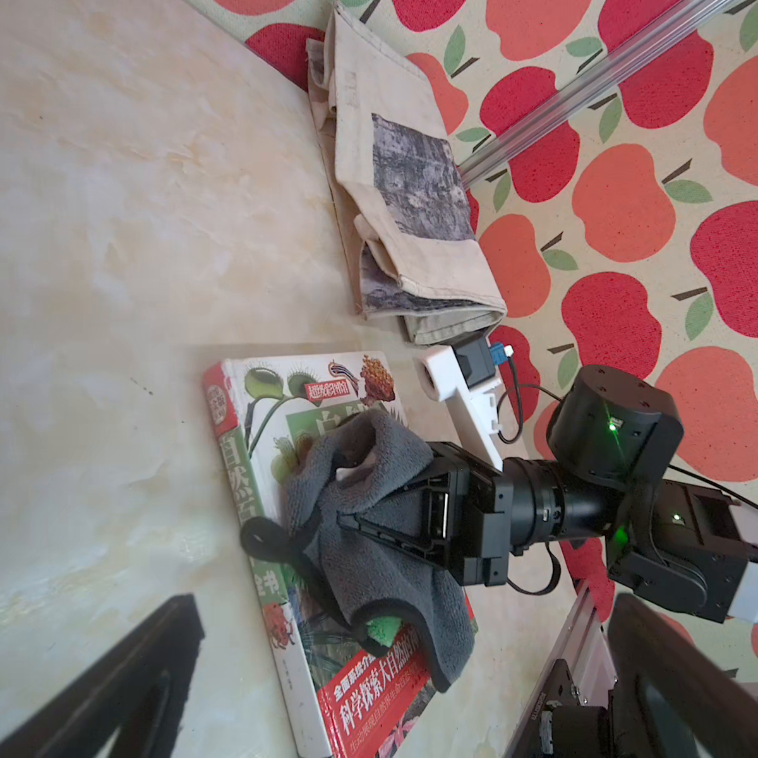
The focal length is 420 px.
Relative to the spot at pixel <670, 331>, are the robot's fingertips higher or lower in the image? lower
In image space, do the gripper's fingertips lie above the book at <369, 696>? yes
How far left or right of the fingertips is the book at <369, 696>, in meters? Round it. left: 0.02m
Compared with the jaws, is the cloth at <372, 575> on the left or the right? left
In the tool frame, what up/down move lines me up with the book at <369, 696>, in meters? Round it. down: 0.20m
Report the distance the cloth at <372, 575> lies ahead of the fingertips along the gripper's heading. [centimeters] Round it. about 10cm
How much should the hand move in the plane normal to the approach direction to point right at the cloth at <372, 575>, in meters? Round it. left: 0.02m, then down: 0.12m
